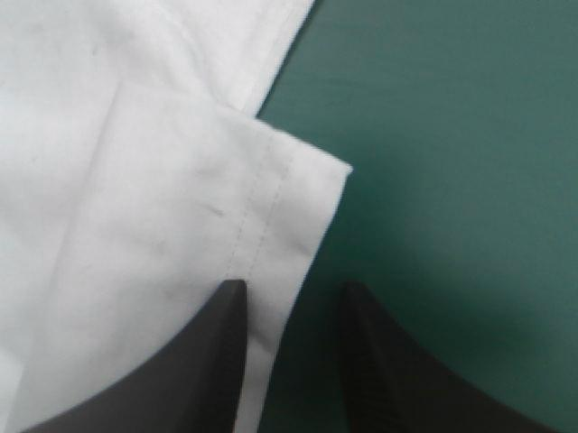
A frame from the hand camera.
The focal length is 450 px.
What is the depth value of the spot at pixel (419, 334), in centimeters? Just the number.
11.9

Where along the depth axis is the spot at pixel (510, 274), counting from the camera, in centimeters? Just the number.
11.6

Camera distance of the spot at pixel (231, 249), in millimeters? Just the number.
123

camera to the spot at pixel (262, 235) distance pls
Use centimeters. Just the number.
12.2

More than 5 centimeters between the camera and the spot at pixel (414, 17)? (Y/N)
Y.

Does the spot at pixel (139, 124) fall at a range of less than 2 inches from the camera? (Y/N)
N.

